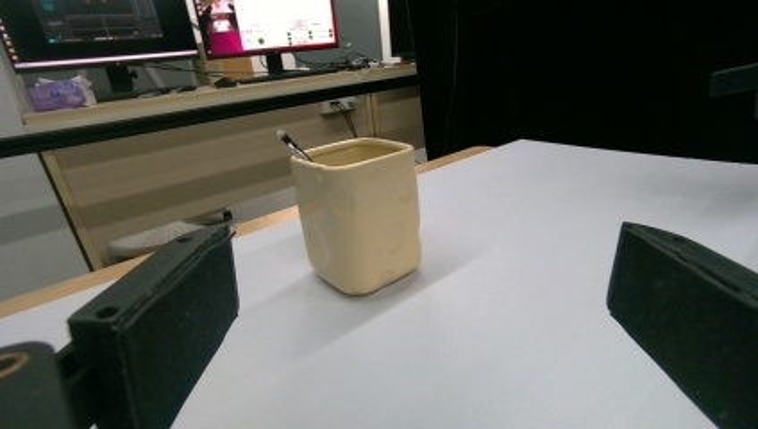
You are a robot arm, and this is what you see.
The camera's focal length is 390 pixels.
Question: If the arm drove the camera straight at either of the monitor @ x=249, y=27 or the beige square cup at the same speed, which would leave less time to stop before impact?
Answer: the beige square cup

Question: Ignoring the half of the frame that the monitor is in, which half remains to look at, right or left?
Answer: right

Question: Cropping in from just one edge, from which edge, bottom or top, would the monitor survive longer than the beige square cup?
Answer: bottom

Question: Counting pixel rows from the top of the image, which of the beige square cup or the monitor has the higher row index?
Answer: the beige square cup

